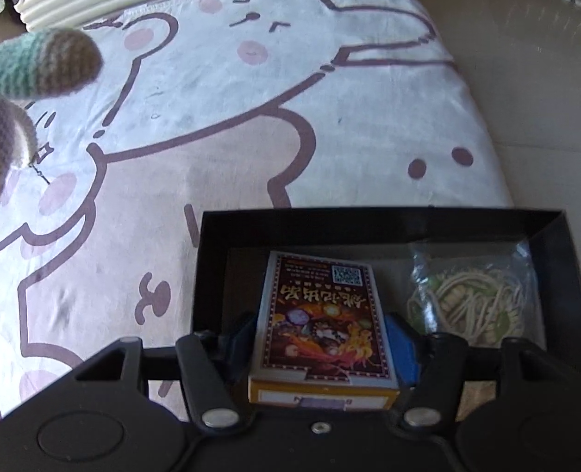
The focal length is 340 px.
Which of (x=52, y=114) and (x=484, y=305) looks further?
(x=52, y=114)

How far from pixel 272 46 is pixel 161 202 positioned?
0.174 meters

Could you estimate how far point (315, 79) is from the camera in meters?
0.257

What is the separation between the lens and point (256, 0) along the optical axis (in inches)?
12.17

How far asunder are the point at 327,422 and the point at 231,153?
8.23 inches

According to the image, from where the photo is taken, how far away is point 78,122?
26.9 centimetres

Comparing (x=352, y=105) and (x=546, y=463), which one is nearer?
(x=546, y=463)

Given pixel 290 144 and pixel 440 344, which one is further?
pixel 290 144

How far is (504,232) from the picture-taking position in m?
0.183

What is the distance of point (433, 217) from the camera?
0.563 feet

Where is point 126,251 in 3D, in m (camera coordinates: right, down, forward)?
(-0.114, 0.011, 0.215)

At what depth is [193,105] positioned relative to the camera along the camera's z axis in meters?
0.258

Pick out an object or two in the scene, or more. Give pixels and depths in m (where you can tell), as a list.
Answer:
- card box [322,325]
- black tray [563,265]: 0.153 m

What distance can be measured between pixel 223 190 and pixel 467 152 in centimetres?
18.0

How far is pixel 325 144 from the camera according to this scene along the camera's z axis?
23.2cm

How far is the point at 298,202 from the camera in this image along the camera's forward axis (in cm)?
21.8

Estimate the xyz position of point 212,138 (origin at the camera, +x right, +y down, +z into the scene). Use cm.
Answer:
(-5.9, -7.2, 24.3)

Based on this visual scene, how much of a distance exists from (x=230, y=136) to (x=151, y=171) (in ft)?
0.215
